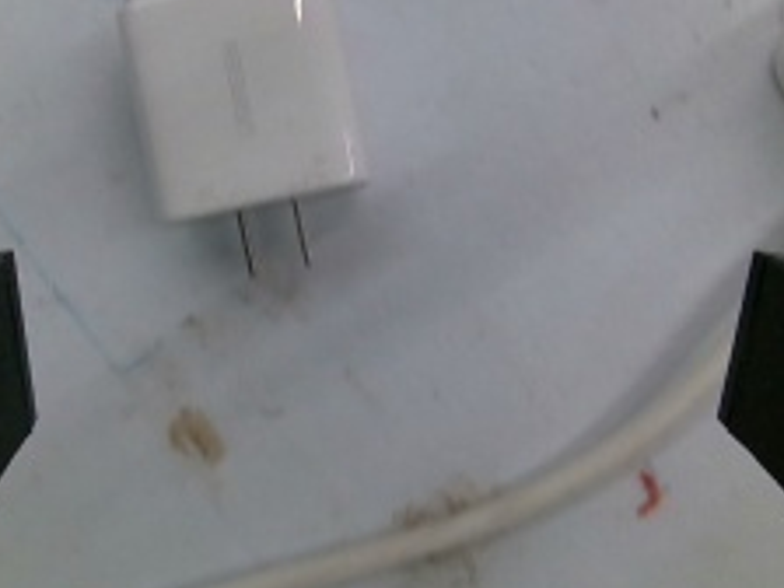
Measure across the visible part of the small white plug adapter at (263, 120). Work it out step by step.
Real size ≈ 4.5 cm
Opposite edges: (144, 146), (353, 101)
Size in pixels = √((353 − 144)² + (146 − 101)²) = 214 px
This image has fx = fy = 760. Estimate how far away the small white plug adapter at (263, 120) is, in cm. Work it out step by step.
Distance from the camera = focal length × real size / size in pixels = 760 × 4.5 / 214 = 16.0 cm
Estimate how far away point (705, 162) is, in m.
0.184
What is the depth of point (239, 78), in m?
0.159
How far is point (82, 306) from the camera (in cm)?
18.9
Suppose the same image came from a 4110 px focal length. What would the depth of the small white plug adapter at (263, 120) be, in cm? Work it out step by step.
Distance from the camera = focal length × real size / size in pixels = 4110 × 4.5 / 214 = 86.4 cm
